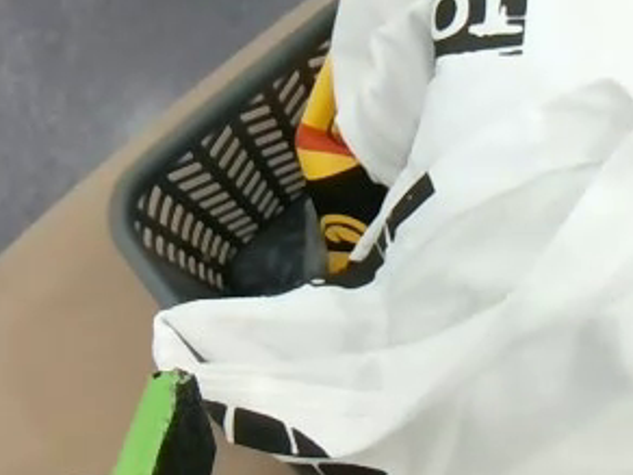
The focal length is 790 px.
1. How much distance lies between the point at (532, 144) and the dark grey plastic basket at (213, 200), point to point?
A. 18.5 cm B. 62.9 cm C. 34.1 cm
A
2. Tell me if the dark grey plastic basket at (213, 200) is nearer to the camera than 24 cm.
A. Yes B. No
B
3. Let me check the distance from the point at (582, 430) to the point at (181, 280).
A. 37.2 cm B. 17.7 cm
B
